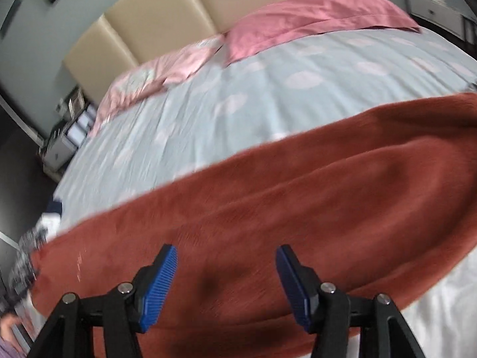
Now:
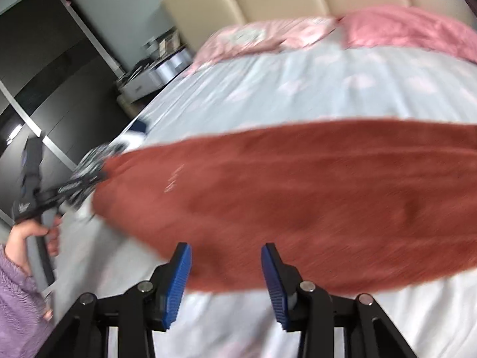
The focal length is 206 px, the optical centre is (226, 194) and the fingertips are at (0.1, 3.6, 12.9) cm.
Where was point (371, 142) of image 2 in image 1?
[221, 191]
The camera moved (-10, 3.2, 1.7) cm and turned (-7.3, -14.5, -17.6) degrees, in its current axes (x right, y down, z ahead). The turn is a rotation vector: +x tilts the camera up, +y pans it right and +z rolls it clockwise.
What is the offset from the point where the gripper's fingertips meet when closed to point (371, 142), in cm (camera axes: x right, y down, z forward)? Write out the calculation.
Match in image 1: (221, 191)
Lens distortion: too large to triangulate
Depth ≈ 17.9 cm
Right of the camera ≈ 15.9 cm
Down from the camera ≈ -5.6 cm
Offset = (right, down, depth) - fingertips = (15.9, -5.6, 17.9) - (0.1, 3.6, 12.9) = (15.8, -9.2, 5.0) cm
Between the fingers? no
